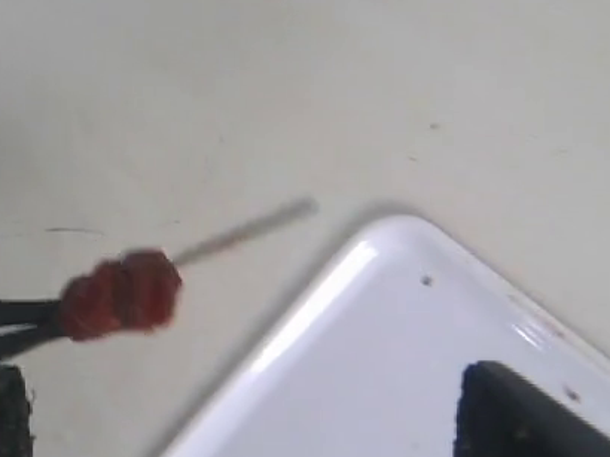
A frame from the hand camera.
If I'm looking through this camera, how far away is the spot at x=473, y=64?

38.3 centimetres

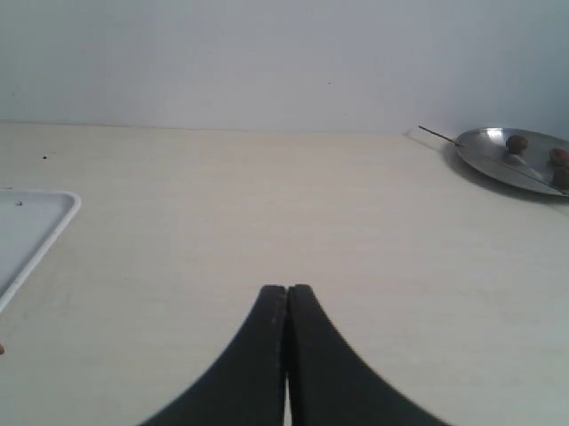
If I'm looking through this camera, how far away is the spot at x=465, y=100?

65.1 centimetres

